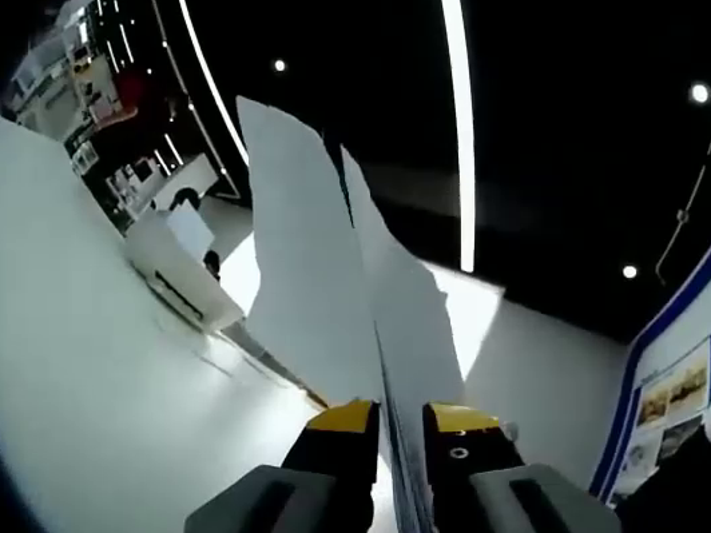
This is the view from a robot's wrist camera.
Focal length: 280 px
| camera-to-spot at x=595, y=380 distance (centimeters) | 174 |
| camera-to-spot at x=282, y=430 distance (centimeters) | 42 |
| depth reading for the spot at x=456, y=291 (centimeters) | 289 |
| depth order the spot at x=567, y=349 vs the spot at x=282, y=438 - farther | spot at x=567, y=349 |
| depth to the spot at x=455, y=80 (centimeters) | 140 |
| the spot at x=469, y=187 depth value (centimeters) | 196 |
